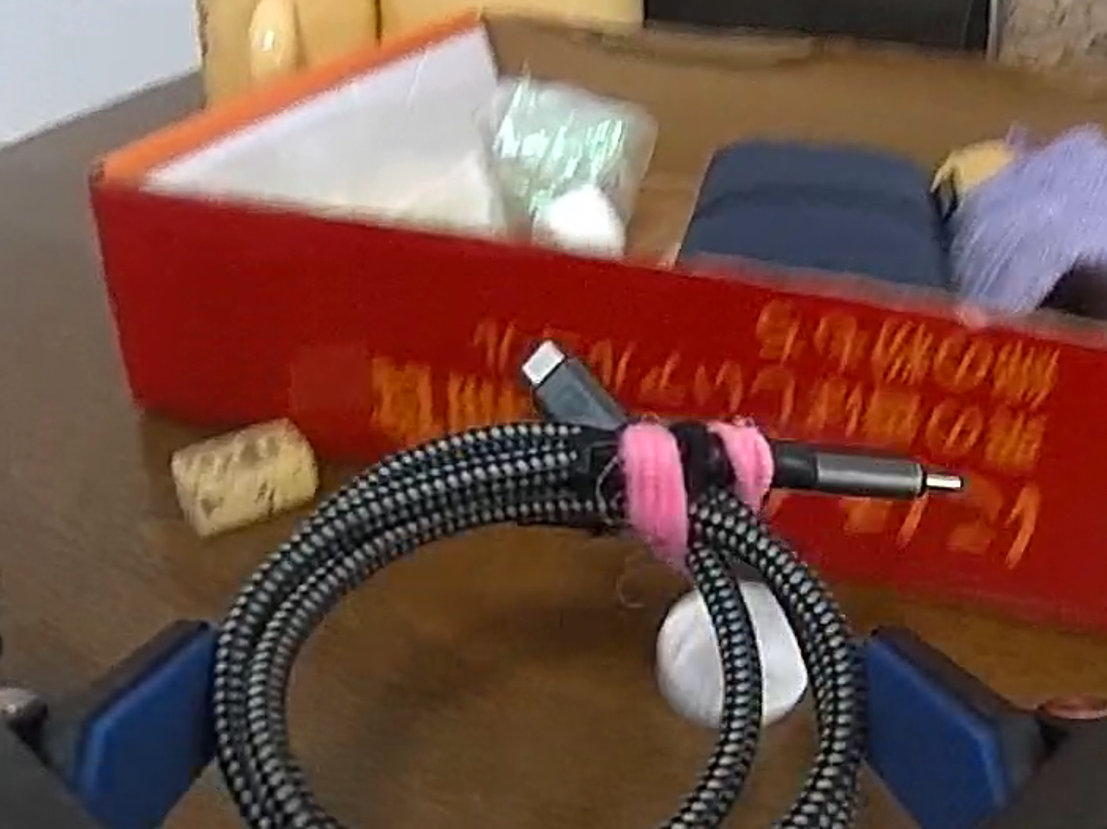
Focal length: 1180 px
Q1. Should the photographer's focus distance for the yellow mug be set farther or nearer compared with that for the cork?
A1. farther

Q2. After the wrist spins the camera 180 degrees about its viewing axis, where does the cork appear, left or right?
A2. right

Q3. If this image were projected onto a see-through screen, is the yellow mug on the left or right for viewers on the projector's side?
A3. left

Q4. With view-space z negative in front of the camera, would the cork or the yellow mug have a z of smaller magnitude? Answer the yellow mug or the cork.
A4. the cork

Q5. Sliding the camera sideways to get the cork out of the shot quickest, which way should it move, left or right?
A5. right

